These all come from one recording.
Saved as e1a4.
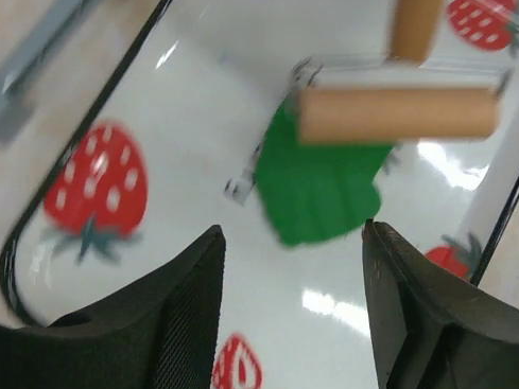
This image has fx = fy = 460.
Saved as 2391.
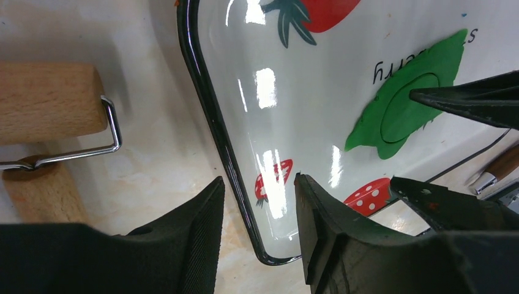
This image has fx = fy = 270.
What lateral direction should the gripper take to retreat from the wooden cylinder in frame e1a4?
Left.
